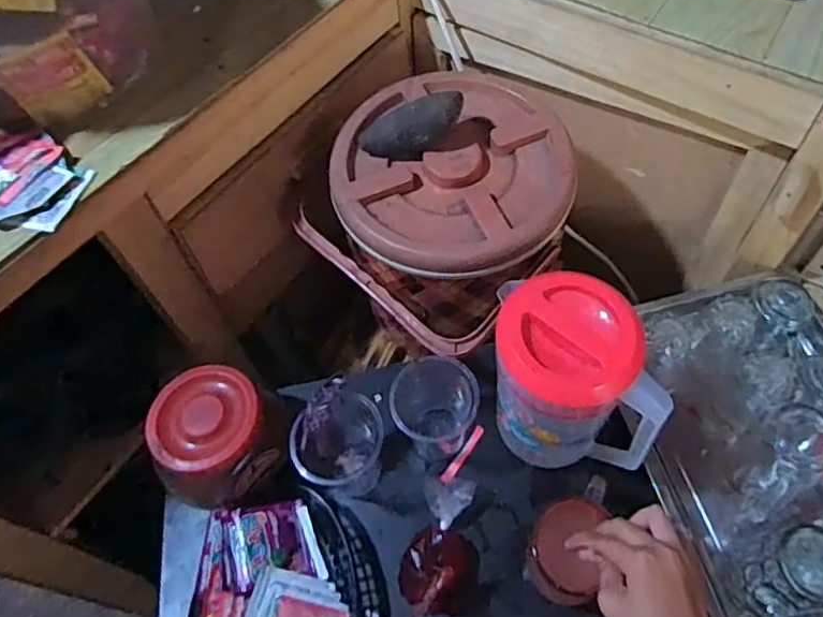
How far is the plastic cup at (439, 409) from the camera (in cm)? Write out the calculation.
Opposite edges: (433, 355), (433, 463)
Actual size ~ 11.6 cm
Size in pixels = 463 - 355 = 108 px
Focal length ~ 610 px
Depth = focal length * actual size / size in pixels = 610 * 11.6 / 108 = 65.5 cm
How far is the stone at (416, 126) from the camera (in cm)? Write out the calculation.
Opposite edges: (359, 148), (463, 96)
Actual size ~ 12.9 cm
Size in pixels = sqrt((463 - 359)**2 + (148 - 96)**2) = 116 px
Depth = focal length * actual size / size in pixels = 610 * 12.9 / 116 = 67.8 cm
